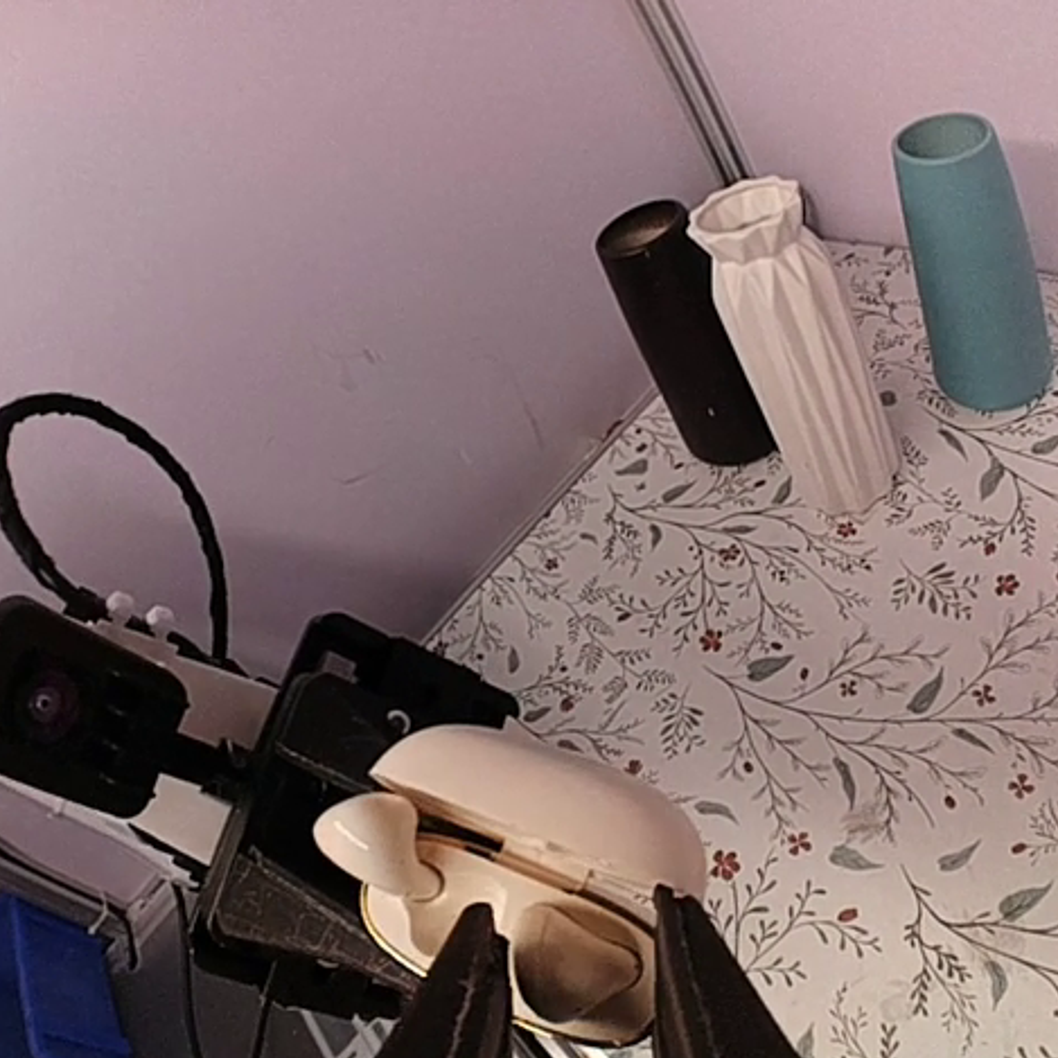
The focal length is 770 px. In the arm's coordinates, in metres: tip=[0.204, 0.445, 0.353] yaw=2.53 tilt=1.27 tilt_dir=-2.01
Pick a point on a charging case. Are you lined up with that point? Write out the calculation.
Charging case: at (549, 835)
Going straight down, the gripper lands at: (600, 940)
Offset right in the picture ≈ 0.000 m
Offset up in the picture ≈ 0.011 m
Picture right, in the arm's axes = (cos(yaw), sin(yaw)) = (cos(2.53), sin(2.53)) = (-0.819, 0.574)
Picture up, in the arm's axes = (-sin(yaw), cos(yaw)) = (-0.574, -0.819)
Move = offset right × picture right + offset up × picture up = 0.000 × (-0.819, 0.574) + 0.011 × (-0.574, -0.819) = (-0.006, -0.009) m
New position = tip + move = (0.204, 0.445) + (-0.006, -0.009) = (0.198, 0.436) m
Distance to move = √((-0.006)² + (-0.009)²) = 0.011 m
Lined up (within 0.02 m)? 0.011 < 0.02, so yes
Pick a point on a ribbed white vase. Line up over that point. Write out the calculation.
Ribbed white vase: at (779, 294)
Going straight down, the gripper lands at: (600, 940)
Offset right in the picture ≈ 0.062 m
Offset up in the picture ≈ 0.356 m
Picture right, in the arm's axes = (cos(yaw), sin(yaw)) = (cos(2.53), sin(2.53)) = (-0.819, 0.574)
Picture up, in the arm's axes = (-sin(yaw), cos(yaw)) = (-0.574, -0.819)
Move = offset right × picture right + offset up × picture up = 0.062 × (-0.819, 0.574) + 0.356 × (-0.574, -0.819) = (-0.255, -0.256) m
New position = tip + move = (0.204, 0.445) + (-0.255, -0.256) = (-0.051, 0.189) m
Distance to move = √((-0.255)² + (-0.256)²) = 0.361 m
Lined up already (within 0.02 m)? 0.361 ≥ 0.02, so no
